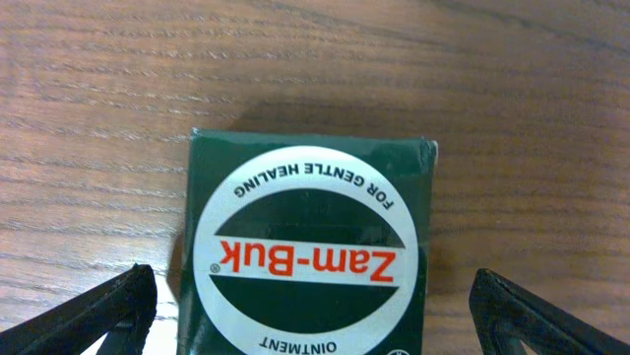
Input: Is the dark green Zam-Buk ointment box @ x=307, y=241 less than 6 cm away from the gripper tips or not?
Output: Yes.
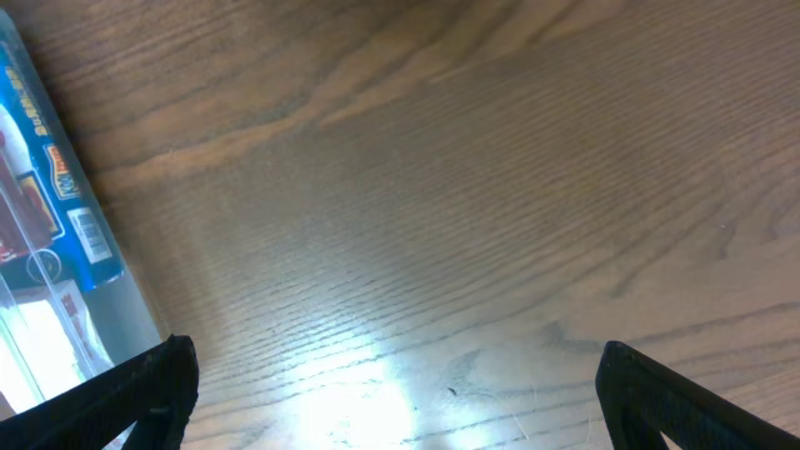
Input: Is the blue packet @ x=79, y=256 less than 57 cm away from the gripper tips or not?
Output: Yes.
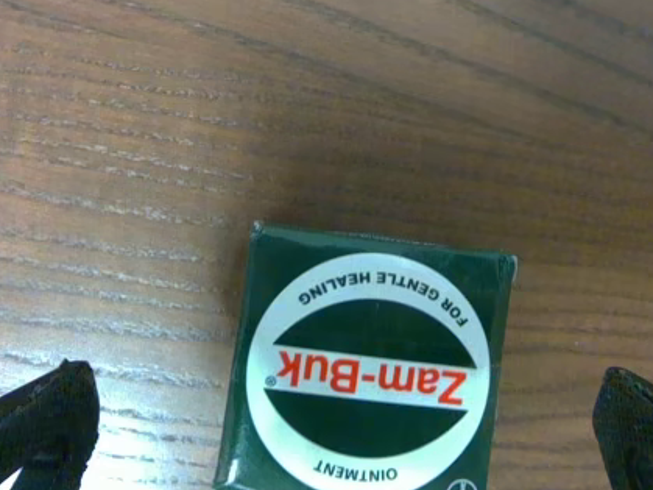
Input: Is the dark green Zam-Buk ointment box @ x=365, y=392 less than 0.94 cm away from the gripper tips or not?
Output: No.
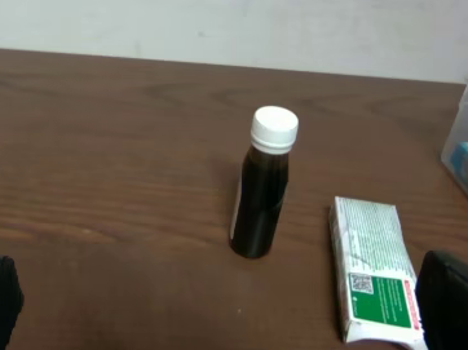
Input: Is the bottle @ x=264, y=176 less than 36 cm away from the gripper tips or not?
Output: Yes.
